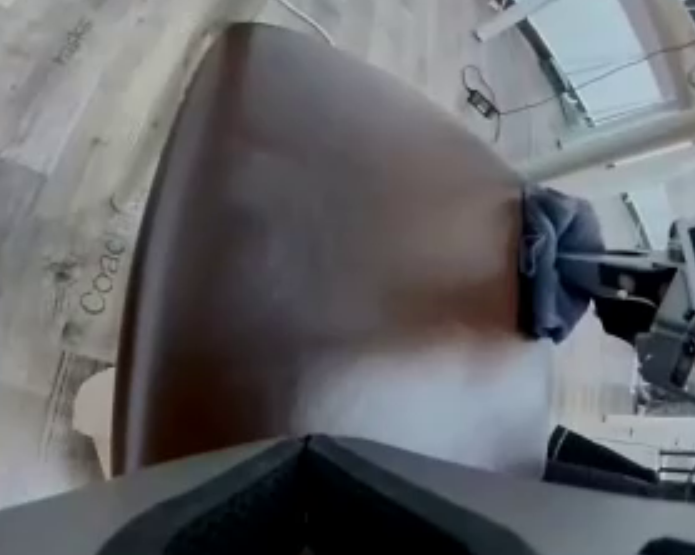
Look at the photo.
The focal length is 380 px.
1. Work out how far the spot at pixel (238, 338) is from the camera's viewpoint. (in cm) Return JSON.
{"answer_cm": 15.2}
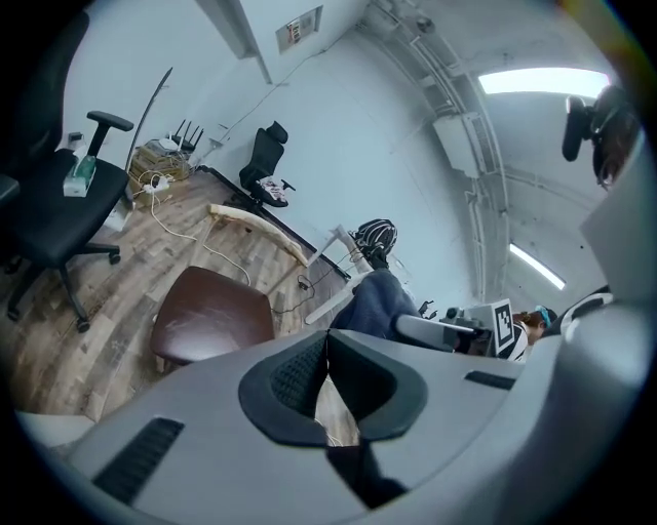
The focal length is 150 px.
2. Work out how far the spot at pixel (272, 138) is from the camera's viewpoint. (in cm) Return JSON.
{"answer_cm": 153.6}
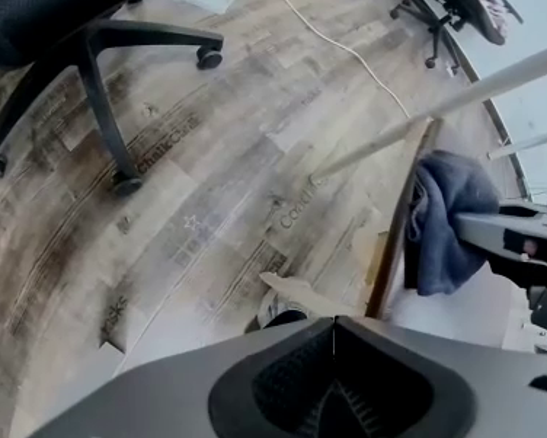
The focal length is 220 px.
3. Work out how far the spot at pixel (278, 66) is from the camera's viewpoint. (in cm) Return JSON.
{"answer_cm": 63.3}
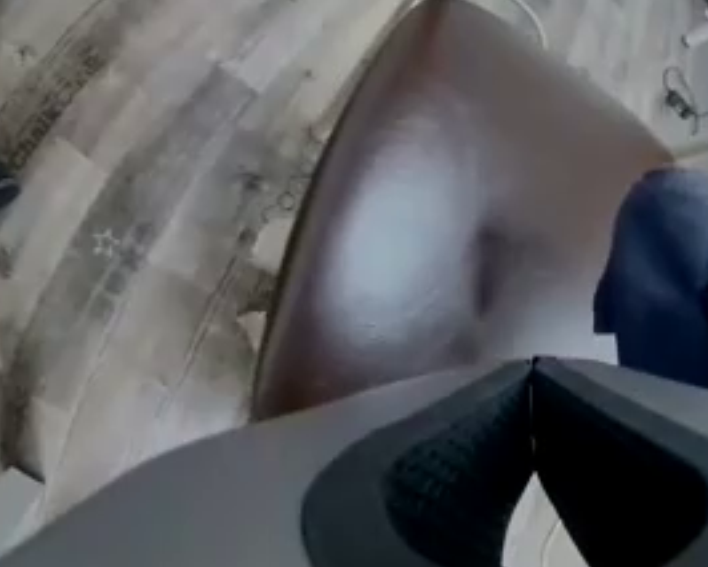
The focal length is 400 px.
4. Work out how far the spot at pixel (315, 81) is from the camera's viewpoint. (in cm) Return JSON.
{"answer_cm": 64.4}
